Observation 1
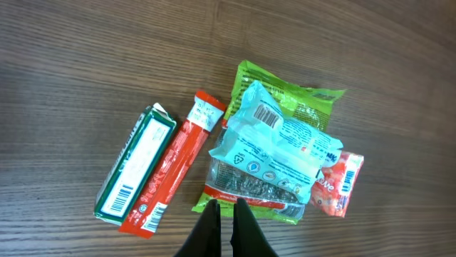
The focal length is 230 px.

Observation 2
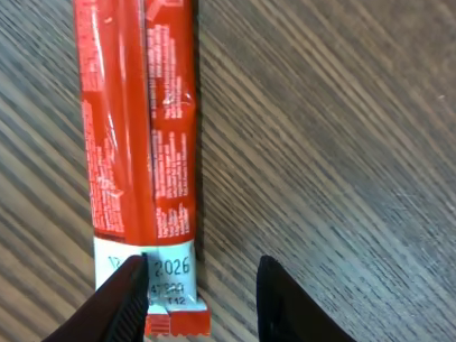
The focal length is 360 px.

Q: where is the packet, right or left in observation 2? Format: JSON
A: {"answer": "left"}
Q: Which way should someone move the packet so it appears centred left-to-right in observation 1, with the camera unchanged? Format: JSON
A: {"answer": "left"}
